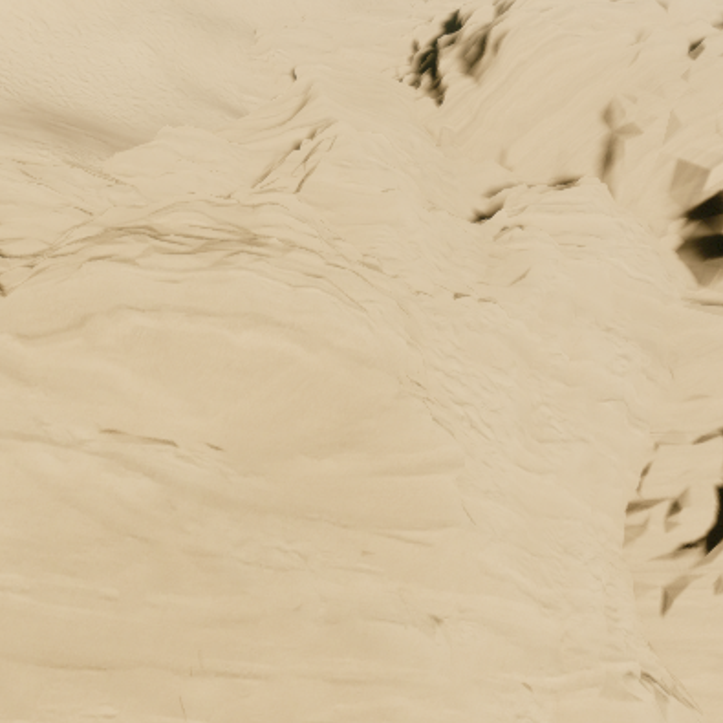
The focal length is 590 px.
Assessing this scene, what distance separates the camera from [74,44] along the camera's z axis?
29.5 metres

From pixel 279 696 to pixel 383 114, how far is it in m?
21.8

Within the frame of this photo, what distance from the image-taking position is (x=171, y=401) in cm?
1246

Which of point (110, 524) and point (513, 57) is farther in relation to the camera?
point (513, 57)

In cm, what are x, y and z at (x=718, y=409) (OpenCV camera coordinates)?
(1179, 170, 2174)

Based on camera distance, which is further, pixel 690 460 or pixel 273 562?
pixel 690 460

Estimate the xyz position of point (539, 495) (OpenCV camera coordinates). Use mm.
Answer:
(4952, 3902, 17613)

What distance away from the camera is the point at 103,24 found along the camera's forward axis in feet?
102

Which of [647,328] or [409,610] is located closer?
[409,610]

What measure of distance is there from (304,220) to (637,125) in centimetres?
1372

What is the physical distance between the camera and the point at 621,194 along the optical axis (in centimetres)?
2420

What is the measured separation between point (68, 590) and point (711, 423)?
67.5ft

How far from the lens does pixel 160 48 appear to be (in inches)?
1283

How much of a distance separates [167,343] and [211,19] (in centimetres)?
3294

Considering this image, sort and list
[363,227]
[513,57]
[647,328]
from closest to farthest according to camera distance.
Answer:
1. [363,227]
2. [647,328]
3. [513,57]

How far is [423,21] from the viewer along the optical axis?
1513 inches

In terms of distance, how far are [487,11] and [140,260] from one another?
83.0 feet

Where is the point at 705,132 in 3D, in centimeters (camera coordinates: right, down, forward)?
(1107, -745, 2171)

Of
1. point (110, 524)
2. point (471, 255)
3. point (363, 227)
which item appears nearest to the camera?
point (110, 524)

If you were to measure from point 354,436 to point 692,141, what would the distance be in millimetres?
16622

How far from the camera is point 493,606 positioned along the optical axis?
47.0ft

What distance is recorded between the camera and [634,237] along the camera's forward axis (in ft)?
75.1

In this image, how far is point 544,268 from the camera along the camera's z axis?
19.8 m
